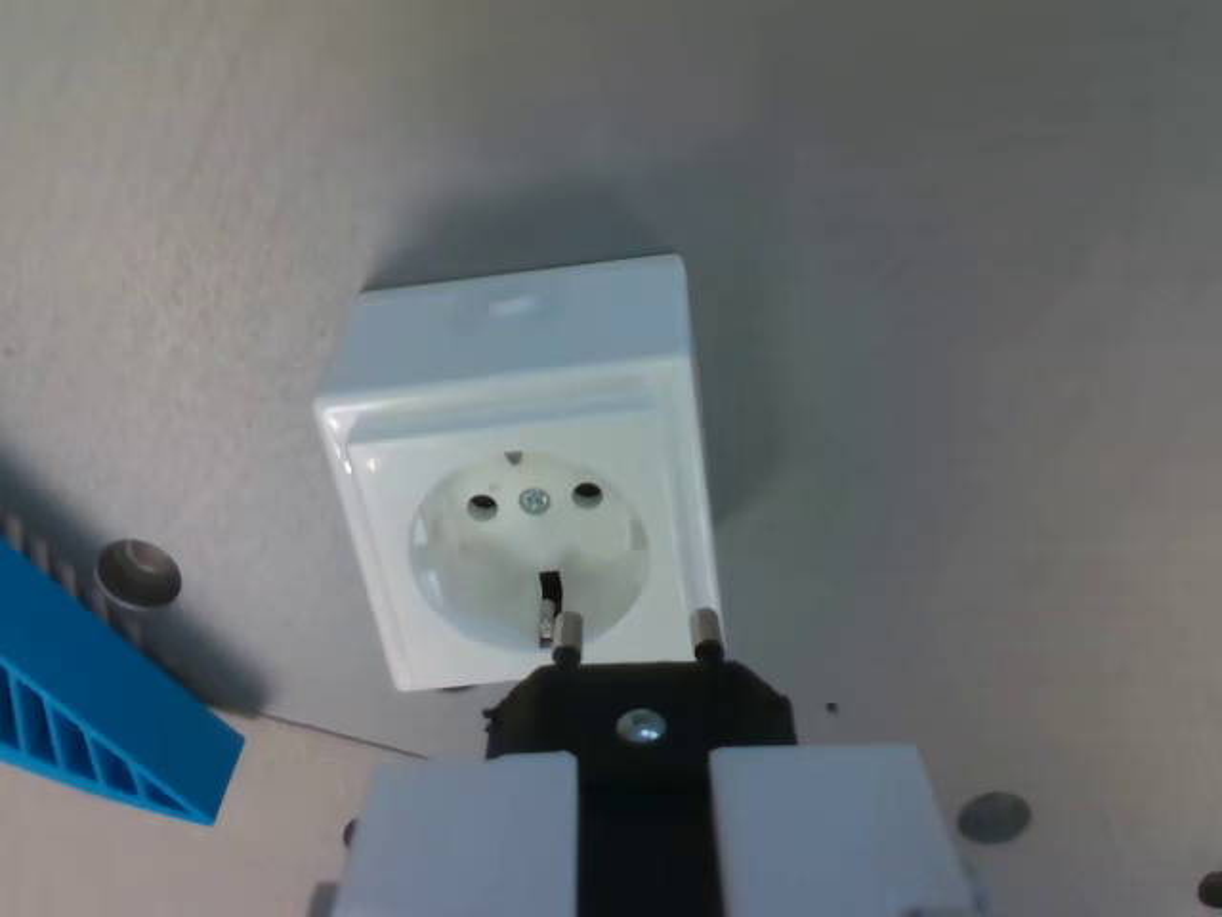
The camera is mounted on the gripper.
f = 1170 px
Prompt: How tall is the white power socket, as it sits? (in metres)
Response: It stands 0.051 metres high.

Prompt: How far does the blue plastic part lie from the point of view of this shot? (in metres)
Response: That's 0.236 metres.

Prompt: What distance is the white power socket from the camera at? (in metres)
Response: Roughly 0.185 metres from the viewpoint.

